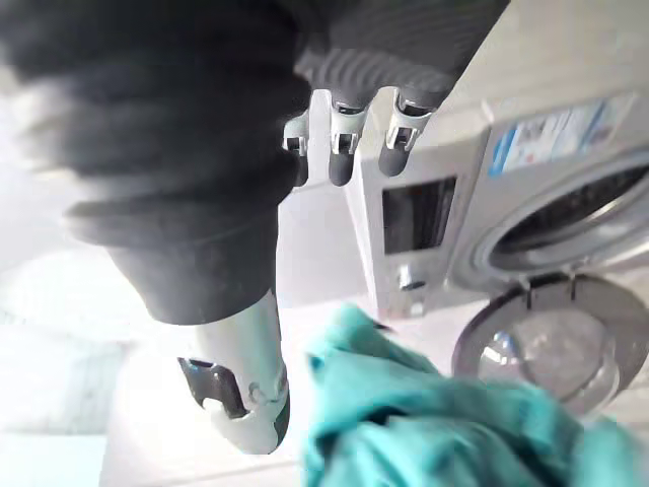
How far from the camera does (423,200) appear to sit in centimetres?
35.5

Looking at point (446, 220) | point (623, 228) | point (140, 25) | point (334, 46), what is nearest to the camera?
point (140, 25)

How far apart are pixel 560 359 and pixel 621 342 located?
154 mm

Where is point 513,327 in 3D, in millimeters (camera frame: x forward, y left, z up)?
(668, -435, -163)

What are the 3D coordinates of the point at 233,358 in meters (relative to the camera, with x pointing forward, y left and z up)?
(0.072, 0.019, -0.025)

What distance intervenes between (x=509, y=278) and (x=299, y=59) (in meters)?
0.688

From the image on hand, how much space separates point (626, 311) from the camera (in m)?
0.667

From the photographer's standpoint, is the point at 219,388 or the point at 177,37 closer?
the point at 177,37

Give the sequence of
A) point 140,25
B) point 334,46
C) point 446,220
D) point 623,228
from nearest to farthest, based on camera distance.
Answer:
point 140,25, point 334,46, point 446,220, point 623,228

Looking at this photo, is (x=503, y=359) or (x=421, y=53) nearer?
(x=421, y=53)

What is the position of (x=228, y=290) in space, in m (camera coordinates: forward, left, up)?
(0.063, 0.018, -0.008)

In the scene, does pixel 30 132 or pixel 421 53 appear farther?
pixel 421 53

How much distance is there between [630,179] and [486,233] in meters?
0.278

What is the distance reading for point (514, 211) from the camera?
0.402 metres

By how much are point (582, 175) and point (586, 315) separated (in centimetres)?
46.2

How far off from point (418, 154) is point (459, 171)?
0.047 meters

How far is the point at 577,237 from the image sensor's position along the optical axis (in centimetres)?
59.0

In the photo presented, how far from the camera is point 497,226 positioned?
0.428 meters

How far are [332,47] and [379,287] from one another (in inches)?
18.62

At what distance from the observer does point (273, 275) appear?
0.071 m

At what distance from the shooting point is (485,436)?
0.360 ft

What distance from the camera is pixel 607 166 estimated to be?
36.0 cm

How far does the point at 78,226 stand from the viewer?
52 millimetres
